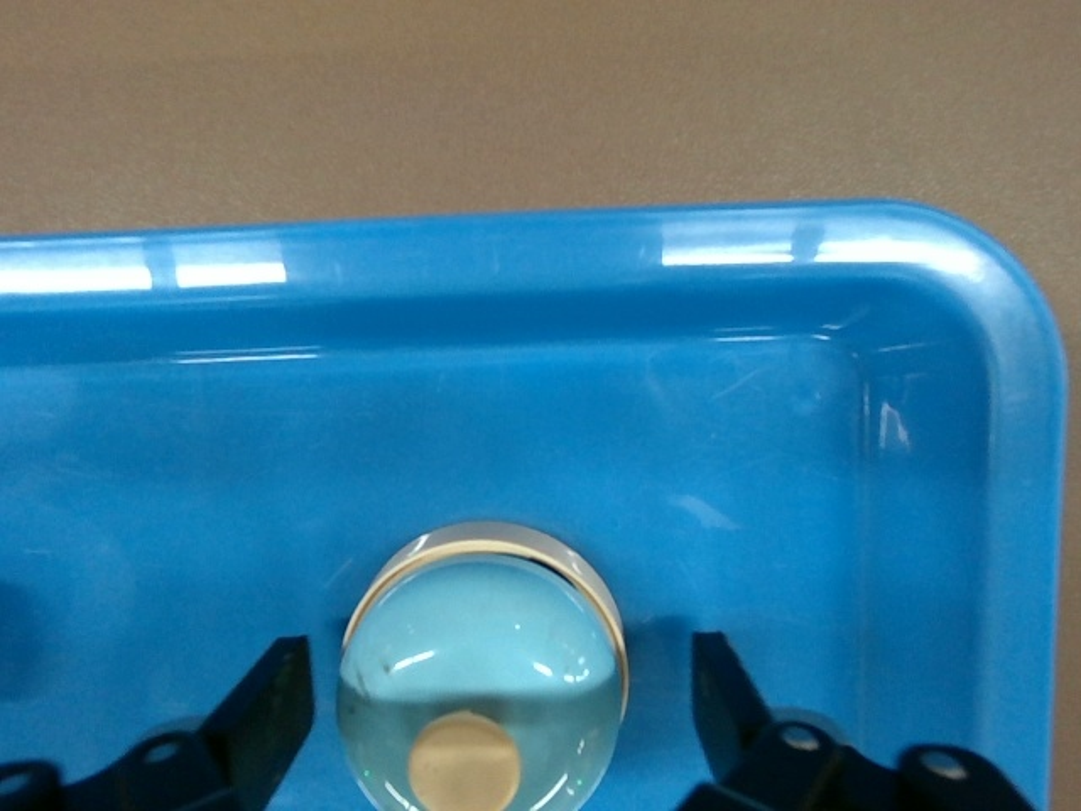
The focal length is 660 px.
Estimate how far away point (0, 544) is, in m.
0.154
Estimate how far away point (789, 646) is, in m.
0.153
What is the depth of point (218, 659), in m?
0.157
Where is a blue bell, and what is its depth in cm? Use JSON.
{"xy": [482, 663], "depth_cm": 11.8}
